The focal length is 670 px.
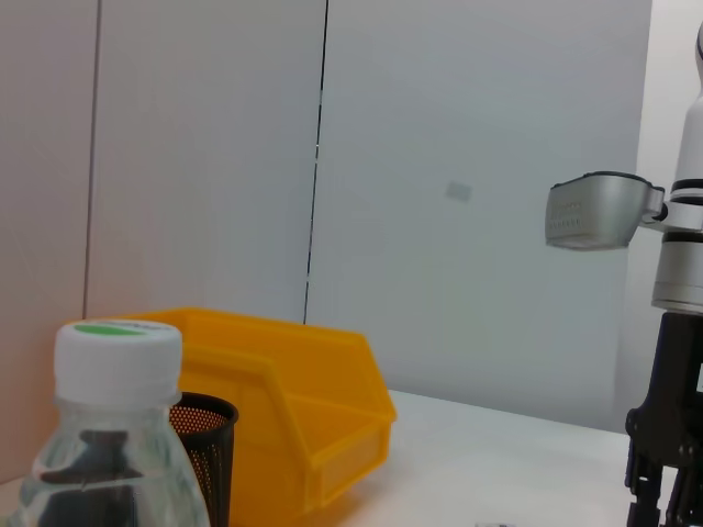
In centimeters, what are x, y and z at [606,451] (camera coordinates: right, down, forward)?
(26.0, 18.4, 67.0)

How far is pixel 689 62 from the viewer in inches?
77.55

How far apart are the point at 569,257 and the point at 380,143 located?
0.27 meters

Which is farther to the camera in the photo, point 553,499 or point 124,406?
point 553,499

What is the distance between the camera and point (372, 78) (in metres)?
0.86

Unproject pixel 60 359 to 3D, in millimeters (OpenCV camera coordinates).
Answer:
(-72, 24, 172)

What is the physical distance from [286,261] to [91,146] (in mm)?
349

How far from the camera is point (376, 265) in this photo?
0.87 metres

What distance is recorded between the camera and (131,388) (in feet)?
0.56

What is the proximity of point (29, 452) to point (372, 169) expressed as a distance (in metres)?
0.53

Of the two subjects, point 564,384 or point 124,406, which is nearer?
point 124,406

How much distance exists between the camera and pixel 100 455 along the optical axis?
169 millimetres

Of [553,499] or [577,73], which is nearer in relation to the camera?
[553,499]

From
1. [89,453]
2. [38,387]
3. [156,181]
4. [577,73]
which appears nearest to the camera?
[89,453]

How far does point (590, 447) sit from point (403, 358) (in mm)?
261

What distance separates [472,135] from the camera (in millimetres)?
827

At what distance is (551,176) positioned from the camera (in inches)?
31.58

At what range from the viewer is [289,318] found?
0.87 meters

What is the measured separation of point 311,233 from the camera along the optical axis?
90.1 centimetres

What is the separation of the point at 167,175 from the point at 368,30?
1.248ft

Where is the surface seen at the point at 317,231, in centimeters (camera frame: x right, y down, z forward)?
(-3.5, -4.7, 89.3)

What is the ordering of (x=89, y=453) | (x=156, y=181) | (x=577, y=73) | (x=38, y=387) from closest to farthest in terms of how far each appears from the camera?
(x=89, y=453) → (x=38, y=387) → (x=156, y=181) → (x=577, y=73)

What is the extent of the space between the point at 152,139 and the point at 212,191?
103mm
